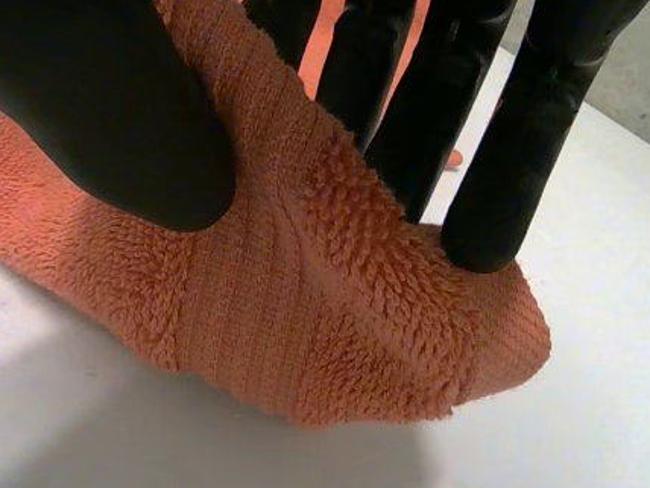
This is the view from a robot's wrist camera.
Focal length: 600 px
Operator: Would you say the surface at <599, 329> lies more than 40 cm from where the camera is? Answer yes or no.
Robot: no
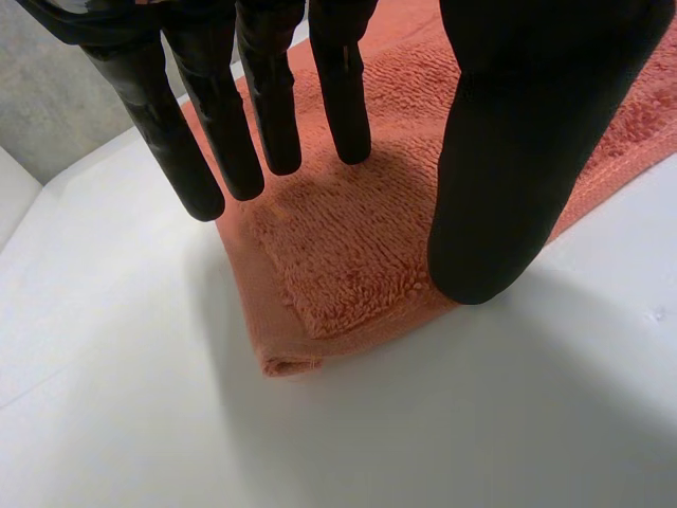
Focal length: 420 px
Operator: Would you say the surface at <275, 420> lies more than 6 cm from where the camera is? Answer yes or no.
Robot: yes
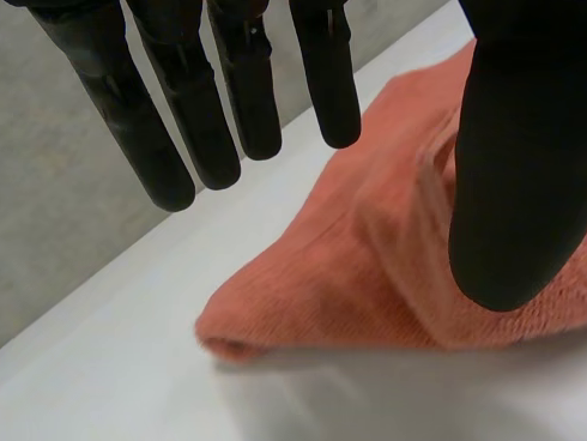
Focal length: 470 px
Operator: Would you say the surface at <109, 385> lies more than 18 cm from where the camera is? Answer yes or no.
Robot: yes
